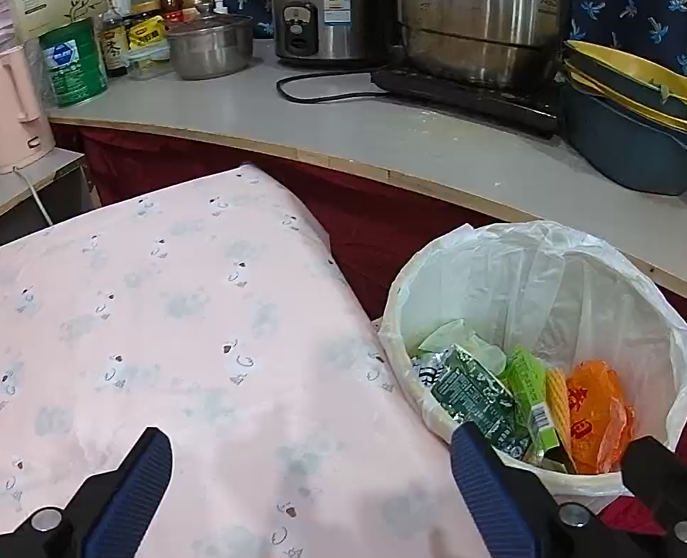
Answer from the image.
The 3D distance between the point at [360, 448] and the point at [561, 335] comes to 272 millimeters.
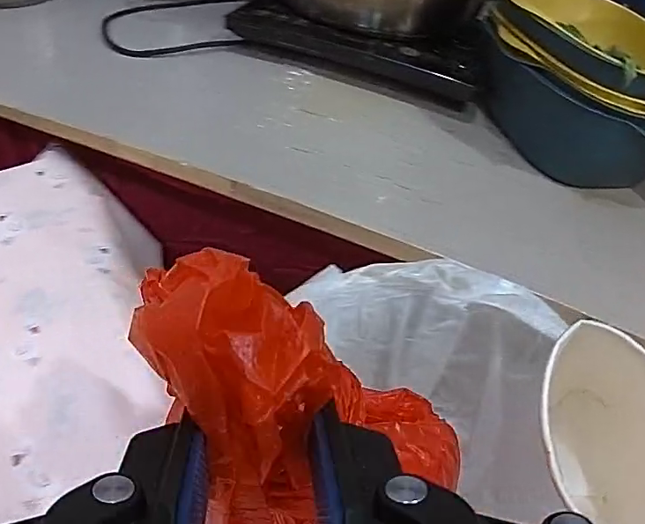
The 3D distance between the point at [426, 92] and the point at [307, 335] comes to 501 millimeters.
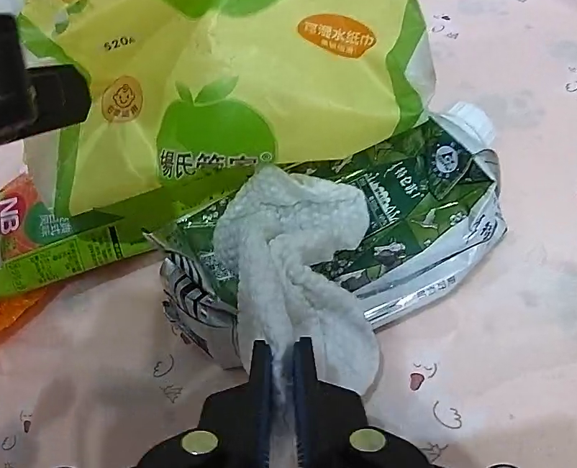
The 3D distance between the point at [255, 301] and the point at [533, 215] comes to 116 millimeters.
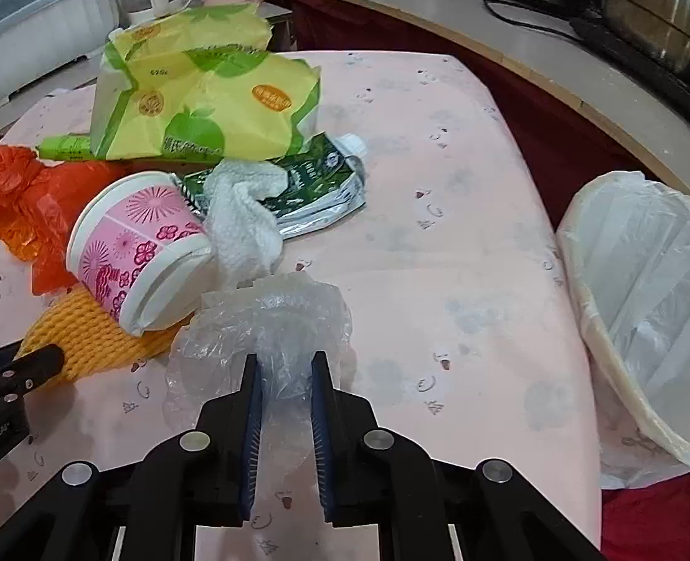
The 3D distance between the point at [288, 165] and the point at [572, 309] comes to 215 millimeters.
